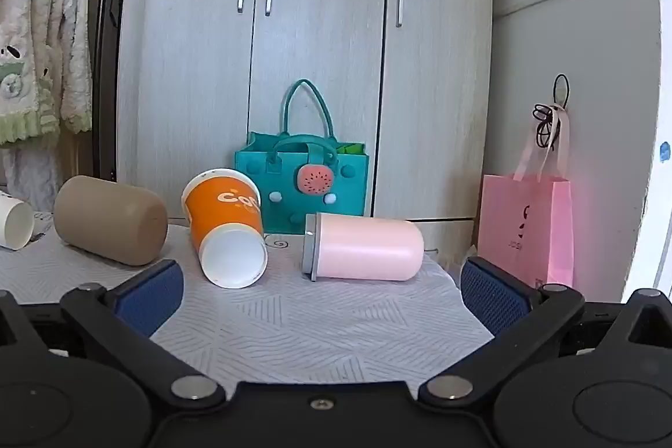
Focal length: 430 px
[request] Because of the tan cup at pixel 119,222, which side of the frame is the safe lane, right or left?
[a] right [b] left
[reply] [a] right
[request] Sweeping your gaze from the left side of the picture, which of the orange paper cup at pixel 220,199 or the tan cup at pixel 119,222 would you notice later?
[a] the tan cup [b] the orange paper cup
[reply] [b] the orange paper cup
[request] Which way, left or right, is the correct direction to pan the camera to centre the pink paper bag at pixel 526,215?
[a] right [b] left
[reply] [a] right
